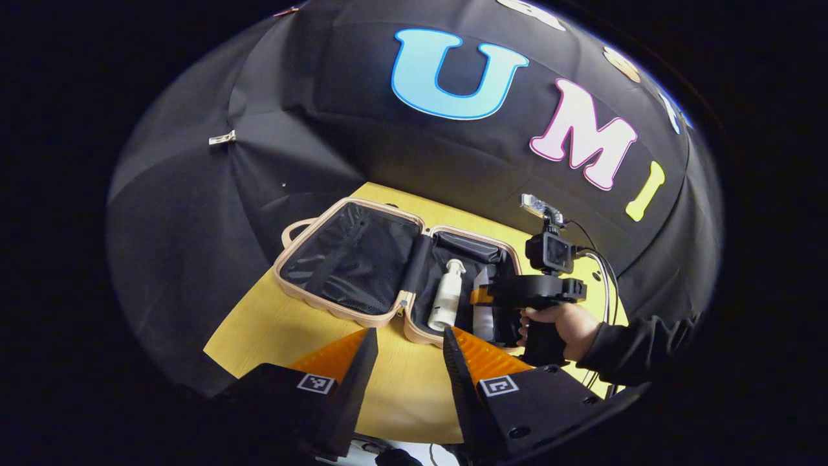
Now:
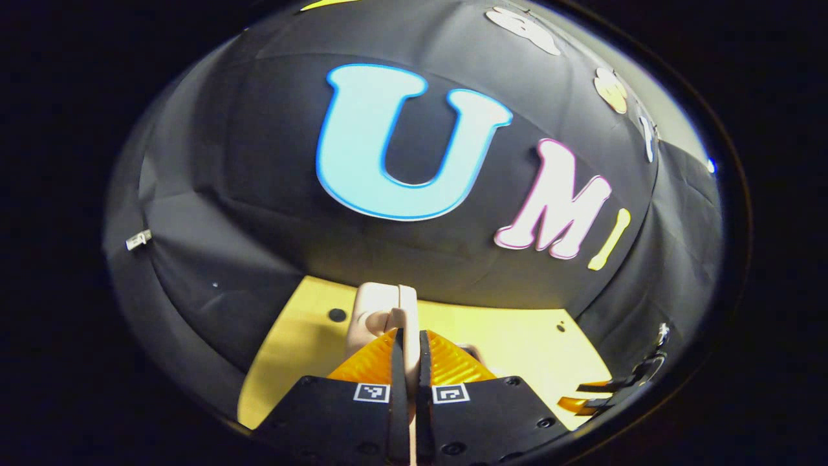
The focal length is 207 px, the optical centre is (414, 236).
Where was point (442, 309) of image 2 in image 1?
[485, 222]
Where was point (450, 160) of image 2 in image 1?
[485, 83]
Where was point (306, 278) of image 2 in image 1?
[367, 183]
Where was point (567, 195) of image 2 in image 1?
[591, 125]
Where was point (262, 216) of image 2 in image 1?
[340, 123]
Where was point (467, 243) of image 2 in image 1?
[505, 145]
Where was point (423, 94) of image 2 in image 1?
[461, 46]
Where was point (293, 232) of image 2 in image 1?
[364, 135]
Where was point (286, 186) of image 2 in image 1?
[364, 98]
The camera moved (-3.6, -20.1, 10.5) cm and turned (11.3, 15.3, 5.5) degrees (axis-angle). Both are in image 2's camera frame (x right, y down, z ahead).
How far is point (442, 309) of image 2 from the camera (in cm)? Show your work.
Same point in image 1: (485, 222)
Lens distortion: too large to triangulate
Depth by eye: about 62.9 cm
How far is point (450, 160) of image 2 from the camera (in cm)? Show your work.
Same point in image 1: (485, 83)
Lens distortion: too large to triangulate
Depth by eye: about 34.6 cm
